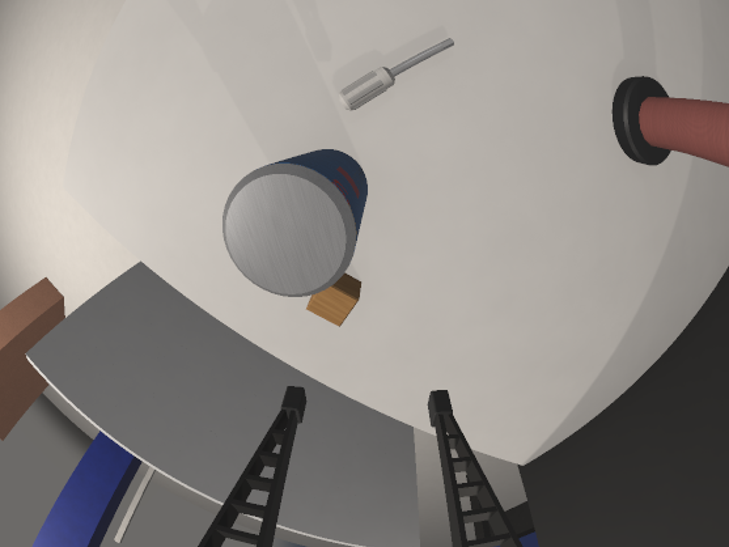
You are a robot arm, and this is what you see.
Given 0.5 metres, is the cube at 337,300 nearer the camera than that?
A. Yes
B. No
A. Yes
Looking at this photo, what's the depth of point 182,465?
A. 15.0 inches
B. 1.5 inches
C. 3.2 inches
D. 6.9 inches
A. 15.0 inches
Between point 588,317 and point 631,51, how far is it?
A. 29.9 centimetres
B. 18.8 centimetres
A. 29.9 centimetres
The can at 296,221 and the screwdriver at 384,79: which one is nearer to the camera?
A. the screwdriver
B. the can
B. the can
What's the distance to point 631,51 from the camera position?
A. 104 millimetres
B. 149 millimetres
B. 149 millimetres
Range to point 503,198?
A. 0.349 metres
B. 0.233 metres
B. 0.233 metres
